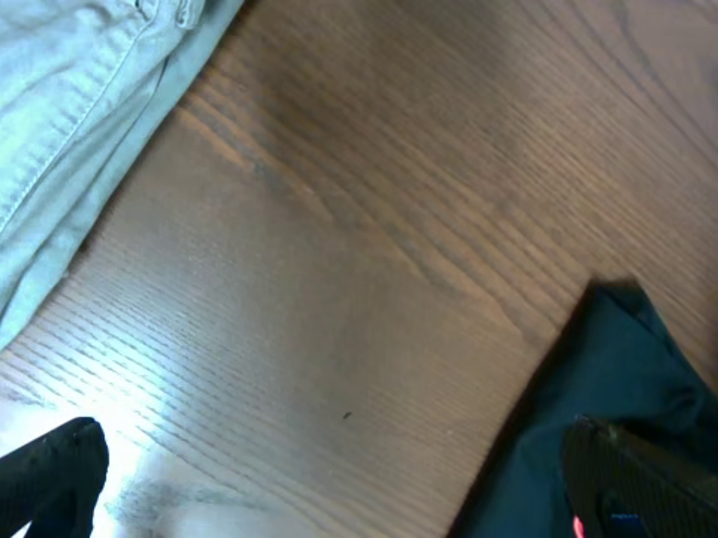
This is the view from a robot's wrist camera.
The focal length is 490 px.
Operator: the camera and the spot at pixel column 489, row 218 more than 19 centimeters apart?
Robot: Yes.
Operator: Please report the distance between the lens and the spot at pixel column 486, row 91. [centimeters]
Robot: 33.4 centimeters.
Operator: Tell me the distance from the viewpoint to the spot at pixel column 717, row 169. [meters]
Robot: 0.386 meters.
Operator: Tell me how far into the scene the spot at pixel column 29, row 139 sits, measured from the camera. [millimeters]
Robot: 216 millimeters.
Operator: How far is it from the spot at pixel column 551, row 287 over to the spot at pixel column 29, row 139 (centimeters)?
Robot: 33.2 centimeters.
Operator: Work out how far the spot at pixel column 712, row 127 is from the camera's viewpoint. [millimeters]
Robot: 381 millimeters.
